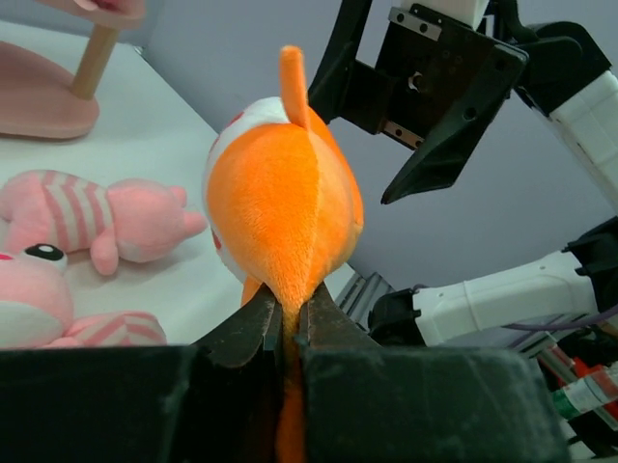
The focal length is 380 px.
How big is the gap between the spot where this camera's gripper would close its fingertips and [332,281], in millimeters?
566

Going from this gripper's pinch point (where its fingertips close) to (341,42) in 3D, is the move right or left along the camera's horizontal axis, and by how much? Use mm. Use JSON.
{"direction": "right", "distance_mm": 28}

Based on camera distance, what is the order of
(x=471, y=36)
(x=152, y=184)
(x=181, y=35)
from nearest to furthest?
(x=471, y=36) < (x=152, y=184) < (x=181, y=35)

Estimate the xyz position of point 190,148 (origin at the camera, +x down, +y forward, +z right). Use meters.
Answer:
(-0.166, 0.703, -0.226)

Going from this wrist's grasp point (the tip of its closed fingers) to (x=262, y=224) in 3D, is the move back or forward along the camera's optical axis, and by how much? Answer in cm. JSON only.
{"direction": "back", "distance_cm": 2.4}

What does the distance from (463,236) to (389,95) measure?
506mm

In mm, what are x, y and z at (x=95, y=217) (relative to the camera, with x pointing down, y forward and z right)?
(-20, 384, -222)

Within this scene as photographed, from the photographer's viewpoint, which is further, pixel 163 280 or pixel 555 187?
pixel 555 187

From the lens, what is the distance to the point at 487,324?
0.452m

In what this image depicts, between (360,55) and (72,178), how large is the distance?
1.789 ft

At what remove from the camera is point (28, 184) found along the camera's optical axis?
13.93 inches

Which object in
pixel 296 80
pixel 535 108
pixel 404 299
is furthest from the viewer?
pixel 404 299

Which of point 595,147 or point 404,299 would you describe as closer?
point 595,147

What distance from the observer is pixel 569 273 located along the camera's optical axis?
409 millimetres

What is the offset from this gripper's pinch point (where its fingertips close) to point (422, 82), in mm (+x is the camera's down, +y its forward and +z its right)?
(-132, 132, 89)

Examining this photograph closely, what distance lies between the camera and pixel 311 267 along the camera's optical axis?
116 mm

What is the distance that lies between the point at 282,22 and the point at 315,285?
76.3cm

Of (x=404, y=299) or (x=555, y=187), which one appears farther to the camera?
(x=555, y=187)

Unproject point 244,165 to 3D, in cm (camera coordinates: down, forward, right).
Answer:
(-2.7, 14.0, -2.5)

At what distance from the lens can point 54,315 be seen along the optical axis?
0.279 m

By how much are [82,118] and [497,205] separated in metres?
0.694

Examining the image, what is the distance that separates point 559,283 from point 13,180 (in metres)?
0.569

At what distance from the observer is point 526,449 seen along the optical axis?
0.029m

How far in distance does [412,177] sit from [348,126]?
0.528 m

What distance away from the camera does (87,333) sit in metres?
0.297

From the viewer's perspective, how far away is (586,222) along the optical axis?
650 millimetres

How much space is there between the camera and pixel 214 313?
477 mm
